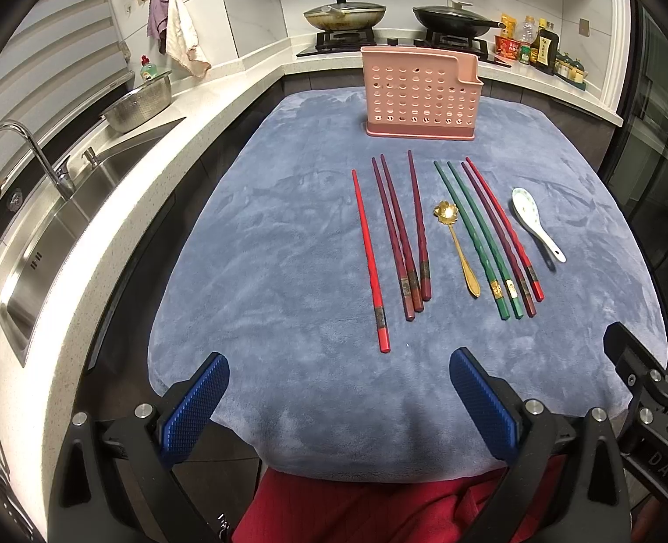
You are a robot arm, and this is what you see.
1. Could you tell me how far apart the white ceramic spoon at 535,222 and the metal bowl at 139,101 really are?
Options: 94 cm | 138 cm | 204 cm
94 cm
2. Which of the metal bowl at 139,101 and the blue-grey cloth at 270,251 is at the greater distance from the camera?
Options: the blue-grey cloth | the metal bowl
the metal bowl
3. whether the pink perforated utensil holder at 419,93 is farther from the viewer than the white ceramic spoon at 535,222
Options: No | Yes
Yes
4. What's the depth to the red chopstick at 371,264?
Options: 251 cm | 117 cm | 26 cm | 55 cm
26 cm
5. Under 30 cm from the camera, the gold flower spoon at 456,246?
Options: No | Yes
Yes
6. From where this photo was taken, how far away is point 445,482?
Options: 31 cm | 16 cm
16 cm
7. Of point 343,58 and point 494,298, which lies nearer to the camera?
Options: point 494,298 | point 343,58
point 494,298
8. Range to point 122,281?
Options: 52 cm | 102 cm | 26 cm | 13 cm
26 cm
